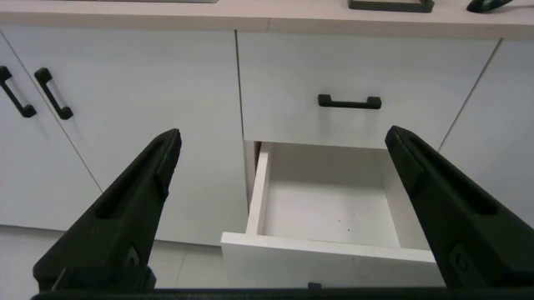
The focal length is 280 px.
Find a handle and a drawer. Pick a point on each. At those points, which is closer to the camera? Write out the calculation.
Handle: pixel (43, 76), depth ≈ 47.4 cm
Drawer: pixel (418, 72), depth ≈ 41.6 cm
Comparison: 41.6 < 47.4
Answer: drawer
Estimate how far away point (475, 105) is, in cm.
44.5
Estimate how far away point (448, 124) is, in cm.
47.3
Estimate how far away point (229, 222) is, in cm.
72.1
